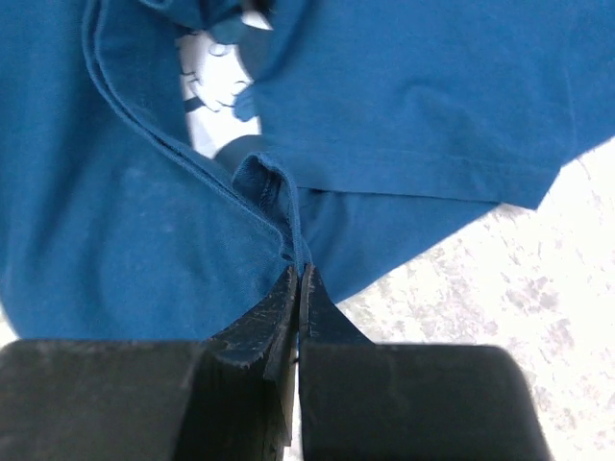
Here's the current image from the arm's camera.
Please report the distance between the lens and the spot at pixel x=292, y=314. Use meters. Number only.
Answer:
0.10
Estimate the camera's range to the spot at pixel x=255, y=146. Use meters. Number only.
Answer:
0.19
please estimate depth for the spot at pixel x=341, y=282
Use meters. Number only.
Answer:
0.21
